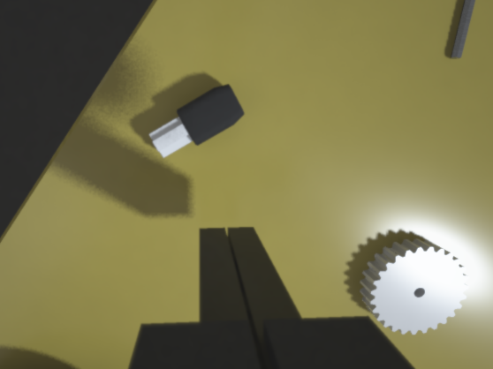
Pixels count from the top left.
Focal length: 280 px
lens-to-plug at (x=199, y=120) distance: 11 centimetres
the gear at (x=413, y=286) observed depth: 14 centimetres
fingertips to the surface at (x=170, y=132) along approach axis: 1 centimetre
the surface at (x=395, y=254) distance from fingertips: 9 centimetres
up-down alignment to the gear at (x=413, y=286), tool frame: Down: 3 centimetres
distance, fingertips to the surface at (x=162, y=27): 10 centimetres
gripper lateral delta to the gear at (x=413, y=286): Right: 9 centimetres
